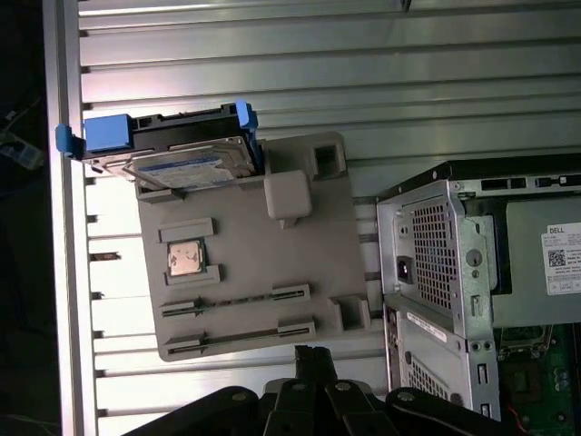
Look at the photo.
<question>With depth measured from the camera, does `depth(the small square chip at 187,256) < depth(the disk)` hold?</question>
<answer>No.</answer>
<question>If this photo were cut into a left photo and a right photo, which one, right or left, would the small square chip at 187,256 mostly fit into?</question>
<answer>Left.</answer>
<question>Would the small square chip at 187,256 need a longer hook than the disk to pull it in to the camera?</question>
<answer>Yes.</answer>
